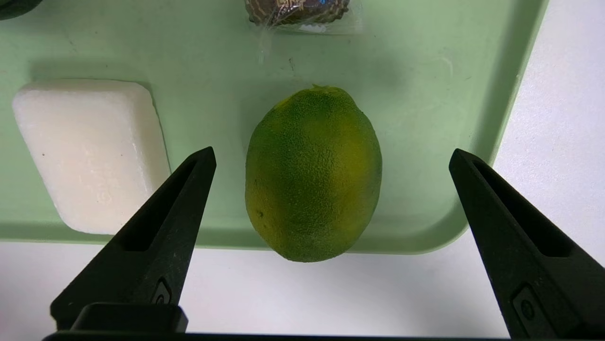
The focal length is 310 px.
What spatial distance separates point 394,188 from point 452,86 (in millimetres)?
65

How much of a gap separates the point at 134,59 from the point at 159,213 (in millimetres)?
108

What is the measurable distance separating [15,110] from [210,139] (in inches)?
3.49

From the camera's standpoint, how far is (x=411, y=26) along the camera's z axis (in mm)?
144

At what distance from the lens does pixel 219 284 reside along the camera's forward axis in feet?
0.77

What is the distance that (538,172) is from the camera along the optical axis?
0.18m

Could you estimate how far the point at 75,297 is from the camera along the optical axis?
6.1 cm

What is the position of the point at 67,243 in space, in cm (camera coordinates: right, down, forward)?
(-17.1, 5.1, 21.9)

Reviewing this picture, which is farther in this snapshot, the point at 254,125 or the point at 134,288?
the point at 254,125

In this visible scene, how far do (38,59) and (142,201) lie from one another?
0.09 meters

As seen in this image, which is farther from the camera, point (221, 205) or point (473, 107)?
point (221, 205)

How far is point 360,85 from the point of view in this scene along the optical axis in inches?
6.19

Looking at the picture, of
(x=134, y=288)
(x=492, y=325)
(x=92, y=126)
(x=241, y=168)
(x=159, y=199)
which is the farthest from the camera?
(x=492, y=325)

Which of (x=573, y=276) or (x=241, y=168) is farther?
(x=241, y=168)

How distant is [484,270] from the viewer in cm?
21.6

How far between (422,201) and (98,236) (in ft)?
0.71

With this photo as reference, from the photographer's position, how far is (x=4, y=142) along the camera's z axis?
0.594ft

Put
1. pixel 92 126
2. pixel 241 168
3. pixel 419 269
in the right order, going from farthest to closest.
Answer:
pixel 419 269 → pixel 241 168 → pixel 92 126

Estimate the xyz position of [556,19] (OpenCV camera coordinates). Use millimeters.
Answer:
(116, -71, 141)

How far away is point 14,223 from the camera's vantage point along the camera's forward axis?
0.690 ft

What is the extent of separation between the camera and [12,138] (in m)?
0.18

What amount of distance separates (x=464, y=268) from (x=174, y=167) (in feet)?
0.68

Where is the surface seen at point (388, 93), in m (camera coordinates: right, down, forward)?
(0.043, -0.041, 0.159)
